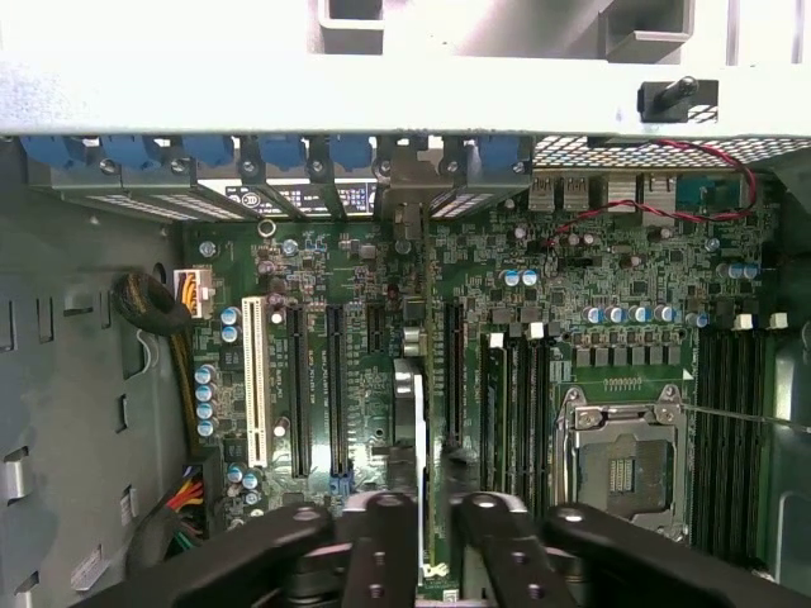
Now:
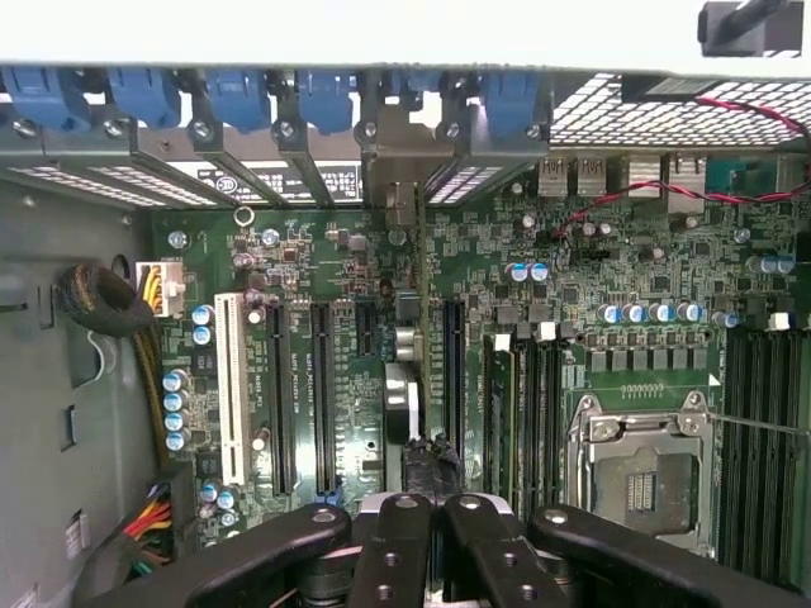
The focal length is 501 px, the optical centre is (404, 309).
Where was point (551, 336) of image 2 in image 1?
[540, 335]
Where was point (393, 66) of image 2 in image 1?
[407, 131]
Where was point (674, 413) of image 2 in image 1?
[652, 404]
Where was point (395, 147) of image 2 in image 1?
[405, 180]
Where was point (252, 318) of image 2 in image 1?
[275, 319]
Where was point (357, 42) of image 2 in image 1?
[382, 115]
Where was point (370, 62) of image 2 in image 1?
[390, 128]
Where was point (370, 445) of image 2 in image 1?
[378, 432]
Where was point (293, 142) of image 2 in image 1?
[322, 176]
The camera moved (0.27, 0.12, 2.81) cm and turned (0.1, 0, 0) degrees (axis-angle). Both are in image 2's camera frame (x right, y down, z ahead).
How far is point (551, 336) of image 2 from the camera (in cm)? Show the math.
Same point in image 1: (540, 335)
Lens distortion: small
Corrected for the turn = (540, 335) rotated by (-0.1, 0, 0) degrees = (540, 336)
Shift in x = 540 - 551 = -11 px
Pixels from centre = 540 - 404 = 136 px
Depth = (focal length · move right - pixels from centre · move ahead) / shift = (501 · 0.27 - 136 · 2.81) / (-11) = (135.27 - 382.16) / (-11) = -246.89 / (-11) = 22.4 cm
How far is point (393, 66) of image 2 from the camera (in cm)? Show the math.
Same point in image 1: (407, 131)
Lens distortion: small
Corrected for the turn = (407, 131) rotated by (-0.1, 0, 0) degrees = (407, 132)
Shift in y = 132 - 66 = 66 px
Pixels from centre = 132 - 309 = -177 px
Depth = (focal length · move down - pixels from centre · move ahead) / shift = (501 · 0.12 - (-177) · 2.81) / 66 = (60.12 - (-497.37)) / 66 = 557.49 / 66 = 8.4 cm
